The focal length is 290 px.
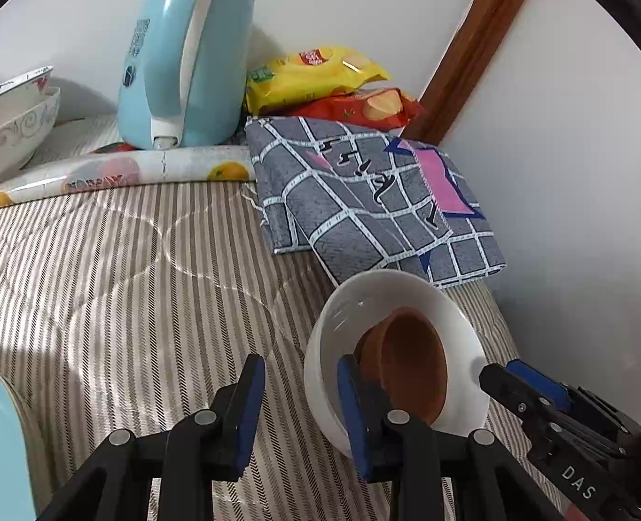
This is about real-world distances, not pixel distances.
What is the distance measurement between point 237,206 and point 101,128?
24.2 cm

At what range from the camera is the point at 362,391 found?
8.7 cm

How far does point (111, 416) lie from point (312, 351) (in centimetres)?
12.5

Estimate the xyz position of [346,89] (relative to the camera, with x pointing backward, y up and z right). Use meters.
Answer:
(-0.307, 0.210, 0.035)

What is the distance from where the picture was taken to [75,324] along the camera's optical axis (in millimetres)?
136

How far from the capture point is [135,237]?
0.19 meters

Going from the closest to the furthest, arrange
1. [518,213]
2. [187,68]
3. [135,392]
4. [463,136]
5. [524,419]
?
[524,419] < [135,392] < [187,68] < [518,213] < [463,136]

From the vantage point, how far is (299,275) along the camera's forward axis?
0.745 feet

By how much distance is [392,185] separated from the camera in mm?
278

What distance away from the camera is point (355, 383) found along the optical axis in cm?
9.2

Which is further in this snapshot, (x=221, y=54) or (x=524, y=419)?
(x=221, y=54)

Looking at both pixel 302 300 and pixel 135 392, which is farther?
pixel 302 300

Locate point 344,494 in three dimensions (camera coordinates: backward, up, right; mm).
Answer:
(-133, -142, 18)

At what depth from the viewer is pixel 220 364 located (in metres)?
0.16

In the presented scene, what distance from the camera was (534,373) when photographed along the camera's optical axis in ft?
0.48

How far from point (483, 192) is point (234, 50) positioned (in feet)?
1.42

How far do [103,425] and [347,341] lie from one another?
0.15m

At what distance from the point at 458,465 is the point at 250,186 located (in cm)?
27.1

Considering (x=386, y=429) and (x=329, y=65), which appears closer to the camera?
(x=386, y=429)

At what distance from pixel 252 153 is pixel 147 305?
152mm

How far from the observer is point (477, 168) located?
1.449 feet

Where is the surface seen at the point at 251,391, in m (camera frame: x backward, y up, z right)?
(-0.087, -0.043, -0.023)

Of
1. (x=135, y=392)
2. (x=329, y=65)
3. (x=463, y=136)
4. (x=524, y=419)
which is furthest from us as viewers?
(x=463, y=136)
